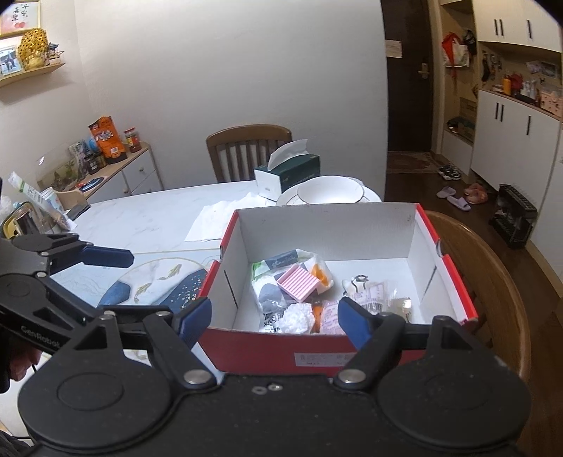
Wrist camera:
quick q: the blue patterned mat near (158, 285) farther from cam than the point at (493, 271)?
(A) Yes (B) No

(A)

How far does the camera sit from the point at (429, 278)?
(A) 161 mm (B) 299 mm (C) 553 mm

(B)

How far away from the viewer does the wooden chair near (248, 148) sit?
(A) 5372 mm (B) 11007 mm (C) 2622 mm (D) 1280 mm

(D)

How far off is the point at (421, 174) from whoever took this picture?
(A) 4500 mm (B) 2246 mm (C) 3180 mm

(B)

Order the point at (266, 338) and the point at (355, 184) by distance to the camera: which is closest?
(A) the point at (355, 184) (B) the point at (266, 338)

(B)

How far is the blue patterned mat near (158, 285) from the wooden chair near (248, 148)?
(A) 1013 mm (B) 582 mm

(A)

Which is nearest the camera out of the point at (316, 332) and the point at (258, 200)?
(A) the point at (258, 200) (B) the point at (316, 332)

(B)

How distant is the point at (493, 271) from the point at (316, 332)?
(A) 314 mm (B) 150 mm

(A)

